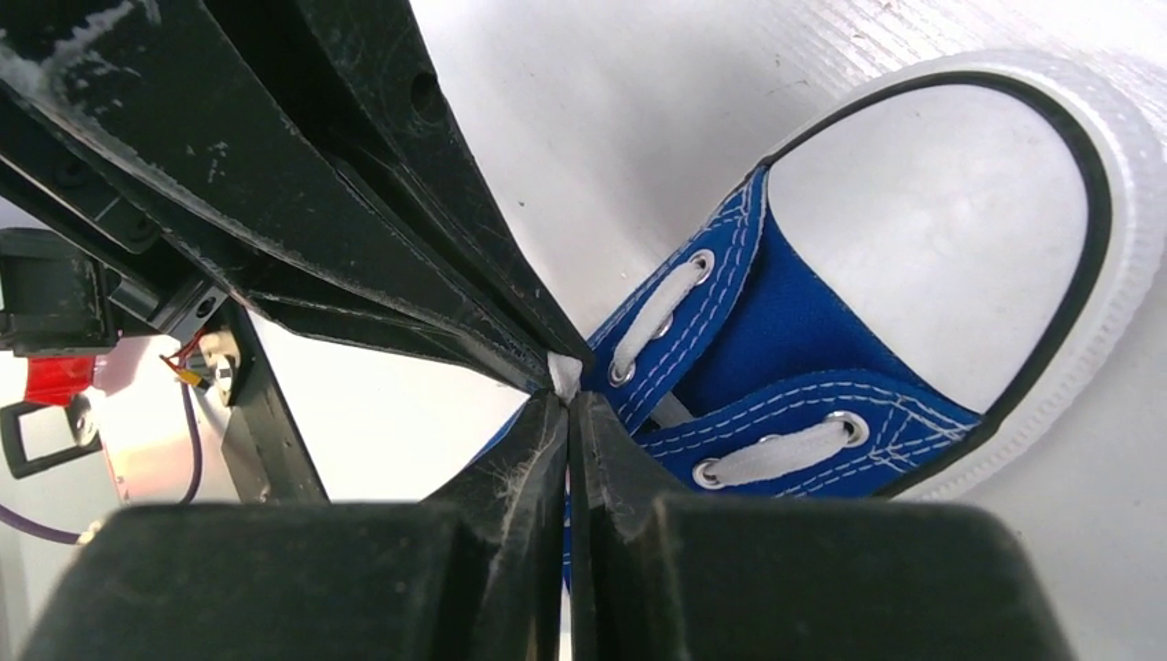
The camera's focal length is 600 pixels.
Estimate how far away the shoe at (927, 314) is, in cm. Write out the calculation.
True span ≈ 8.2 cm
Endpoints: (766, 157), (1045, 430)
Span in pixels = √((1045 − 766)² + (430 − 157)²) = 390 px
Distance = focal length × true span / span in pixels = 600 × 8.2 / 390 = 12.6 cm
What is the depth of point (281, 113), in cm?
8.7
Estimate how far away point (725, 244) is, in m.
0.139
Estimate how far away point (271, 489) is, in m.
0.448
